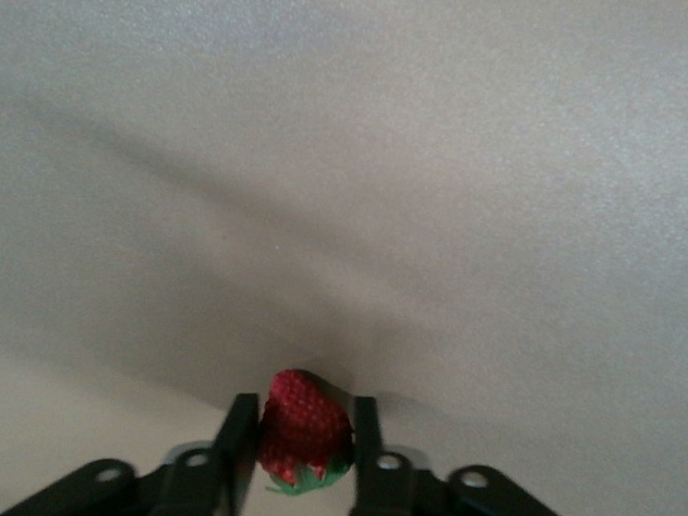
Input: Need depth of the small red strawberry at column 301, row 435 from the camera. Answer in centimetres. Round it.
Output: 14 centimetres.
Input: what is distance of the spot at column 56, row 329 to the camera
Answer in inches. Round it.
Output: 7 inches.
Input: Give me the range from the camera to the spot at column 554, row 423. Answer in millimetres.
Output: 160 millimetres.
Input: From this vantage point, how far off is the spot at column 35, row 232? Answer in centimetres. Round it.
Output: 16 centimetres.
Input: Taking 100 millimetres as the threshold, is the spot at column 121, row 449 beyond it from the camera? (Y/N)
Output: Y.
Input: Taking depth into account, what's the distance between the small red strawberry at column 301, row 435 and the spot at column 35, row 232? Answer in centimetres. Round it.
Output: 11 centimetres.
